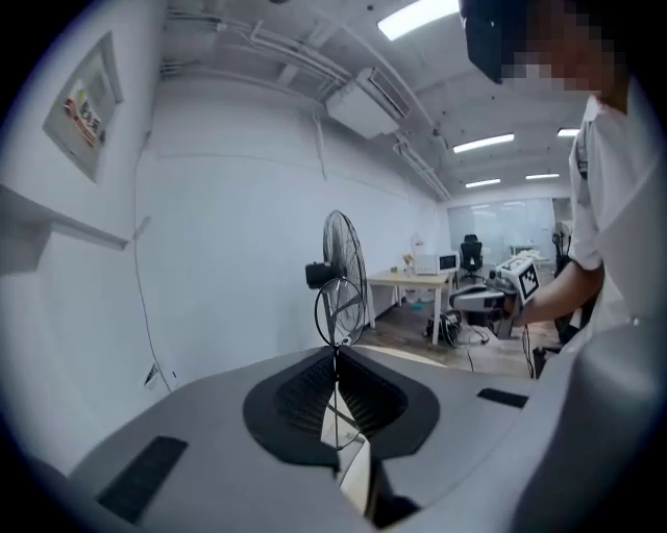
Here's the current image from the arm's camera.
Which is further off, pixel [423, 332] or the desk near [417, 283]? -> pixel [423, 332]
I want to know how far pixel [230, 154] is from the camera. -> 105.4 cm
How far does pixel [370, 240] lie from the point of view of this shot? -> 237.6 cm
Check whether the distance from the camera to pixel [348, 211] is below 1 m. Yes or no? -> no
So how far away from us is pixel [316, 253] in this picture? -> 169.9 cm
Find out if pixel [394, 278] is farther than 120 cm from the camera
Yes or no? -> yes
